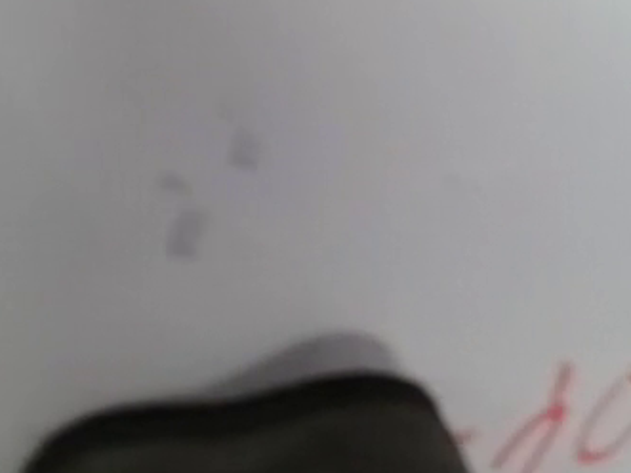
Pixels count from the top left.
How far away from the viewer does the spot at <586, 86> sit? 3.5 inches
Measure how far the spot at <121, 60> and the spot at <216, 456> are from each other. 1.3 inches
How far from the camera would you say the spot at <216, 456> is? 3.0 inches
